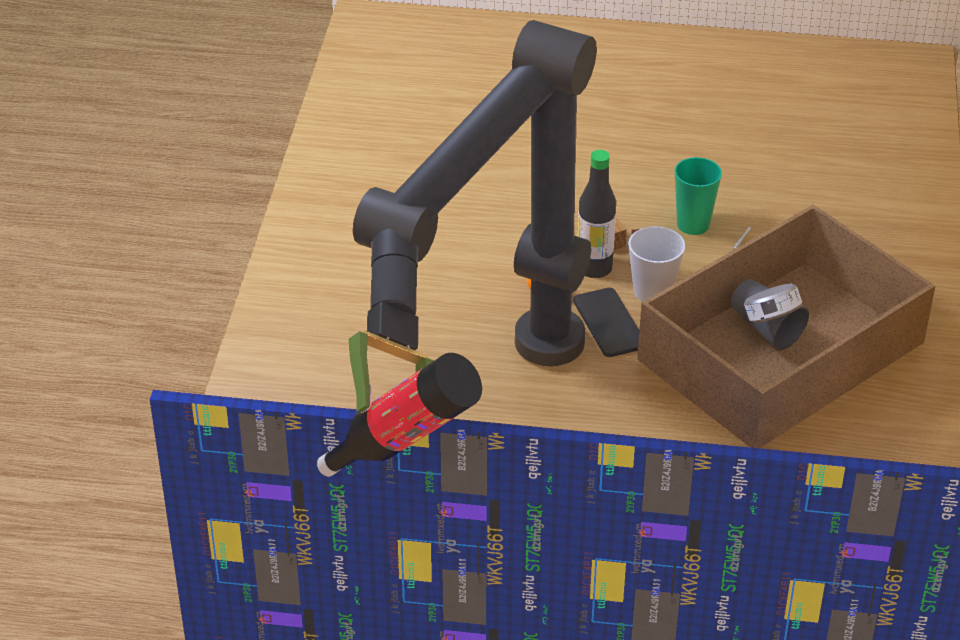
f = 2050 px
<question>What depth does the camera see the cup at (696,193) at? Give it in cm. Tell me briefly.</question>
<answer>338 centimetres from the camera.</answer>
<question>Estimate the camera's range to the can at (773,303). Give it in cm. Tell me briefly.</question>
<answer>The can at (773,303) sits about 311 centimetres away.</answer>
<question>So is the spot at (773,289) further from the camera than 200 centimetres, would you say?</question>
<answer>yes</answer>
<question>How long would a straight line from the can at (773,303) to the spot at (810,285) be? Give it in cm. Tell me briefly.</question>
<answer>I get 26 centimetres.</answer>
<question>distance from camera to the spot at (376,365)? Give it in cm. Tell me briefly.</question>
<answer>Estimated at 321 centimetres.</answer>
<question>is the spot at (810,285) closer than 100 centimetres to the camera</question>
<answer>no</answer>
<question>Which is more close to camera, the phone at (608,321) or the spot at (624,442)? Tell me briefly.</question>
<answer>The nearer one is the spot at (624,442).</answer>
